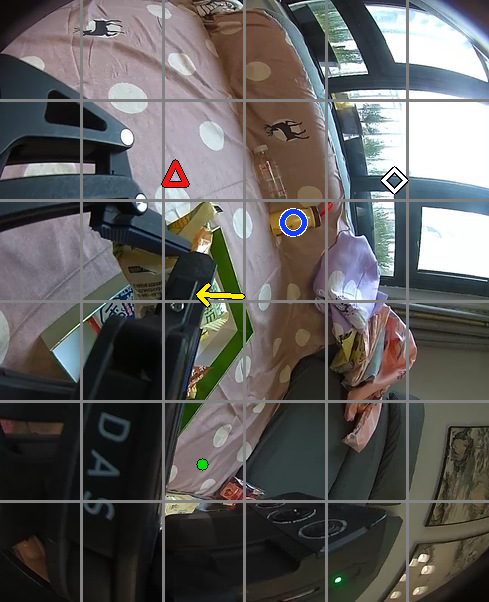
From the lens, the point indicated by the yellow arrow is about 8.9 cm away.
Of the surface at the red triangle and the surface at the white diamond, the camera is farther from the surface at the white diamond.
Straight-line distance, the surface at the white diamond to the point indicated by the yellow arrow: 129.1 cm.
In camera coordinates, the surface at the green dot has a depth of 43.8 cm.
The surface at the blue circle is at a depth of 58.5 cm.
